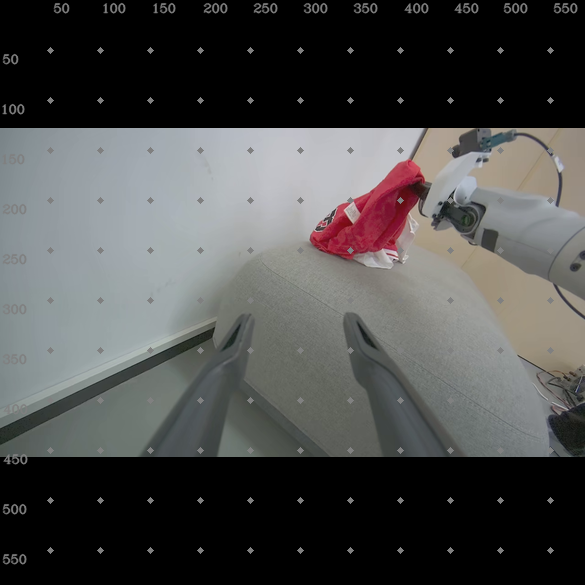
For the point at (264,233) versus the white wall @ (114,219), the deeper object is the point at (264,233).
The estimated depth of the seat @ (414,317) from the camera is 346 millimeters.
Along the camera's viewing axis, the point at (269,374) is 391 millimeters out.
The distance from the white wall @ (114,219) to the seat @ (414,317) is 457 millimeters.
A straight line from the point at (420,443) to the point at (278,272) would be 337 millimeters long.
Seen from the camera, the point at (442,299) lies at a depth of 418 millimeters.
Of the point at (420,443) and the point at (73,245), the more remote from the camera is the point at (73,245).
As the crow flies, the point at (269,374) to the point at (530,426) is 371 millimeters.
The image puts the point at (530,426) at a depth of 265 millimeters.
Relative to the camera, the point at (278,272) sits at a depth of 376 millimeters.
